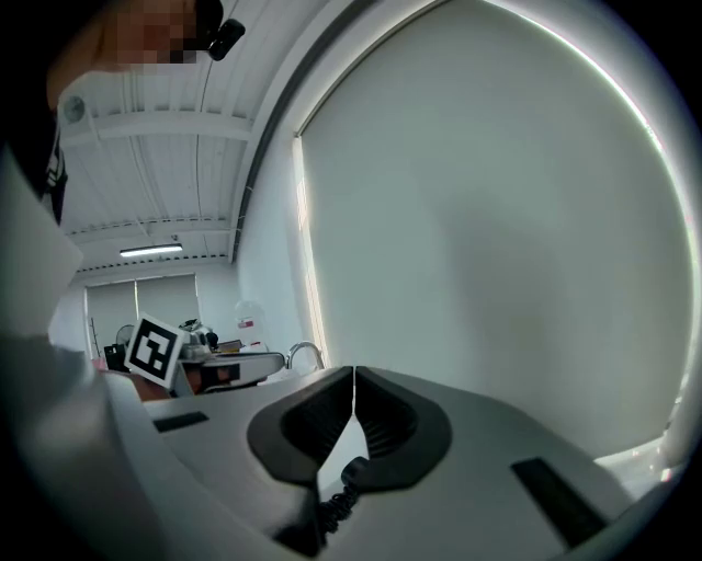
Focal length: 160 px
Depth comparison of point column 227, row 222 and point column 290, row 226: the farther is point column 227, row 222.
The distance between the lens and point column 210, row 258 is 338.4 cm.
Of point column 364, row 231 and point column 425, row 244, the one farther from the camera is point column 364, row 231.
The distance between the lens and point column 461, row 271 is 43.9 cm.
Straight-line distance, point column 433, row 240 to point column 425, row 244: 3.2 cm.
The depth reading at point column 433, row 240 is 49.3 cm.
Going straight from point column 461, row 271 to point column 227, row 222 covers 339.6 cm.
